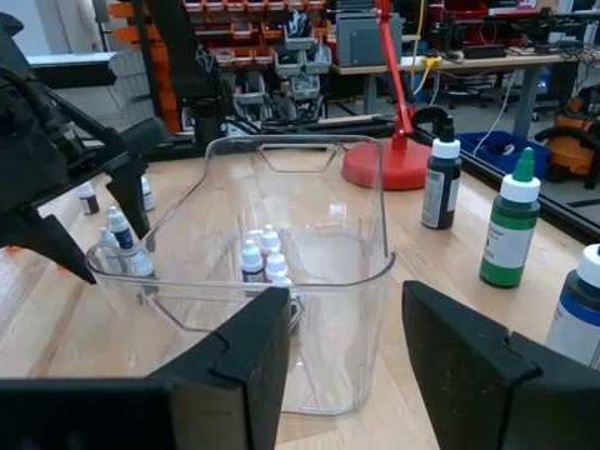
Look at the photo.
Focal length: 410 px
Query: Which one is more distant from the lens: point (428, 359) or point (164, 204)?
Result: point (164, 204)
Query: For this image, determine the depth of point (520, 58). In centimeters, please.
Result: 231.4 cm
Query: How far back from the lens is point (586, 239) in centimeters?
Result: 39.8 cm
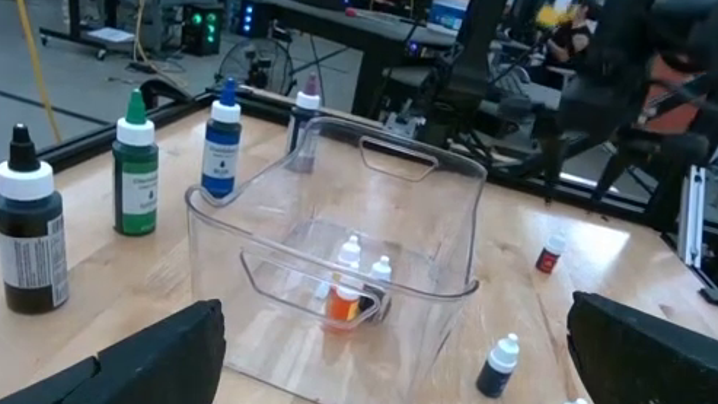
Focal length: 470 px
Query: Which one is more distant from the lens: point (545, 324) or point (63, 272)?
Result: point (545, 324)
Query: For this image, determine the depth of point (325, 254). In centimeters, please.
Result: 42.5 cm
Query: How far back from the lens is point (208, 150) in centimeters?
Result: 46.4 cm
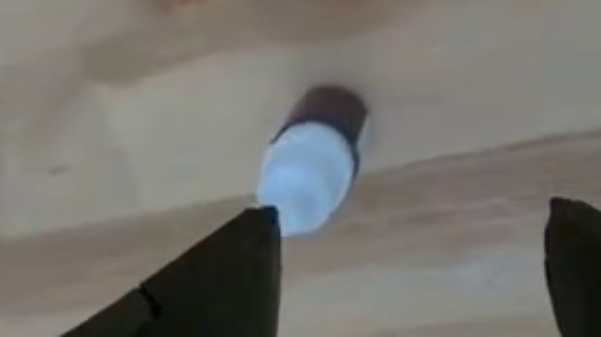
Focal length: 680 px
Query: Which one is more distant from the lens: point (179, 268) or point (262, 107)?
Result: point (262, 107)
Query: For this image, determine the depth of point (220, 199). In centimeters, please.
Result: 18.2 cm
Query: How far back from the lens is point (156, 335) in centimeters?
Result: 6.7 cm
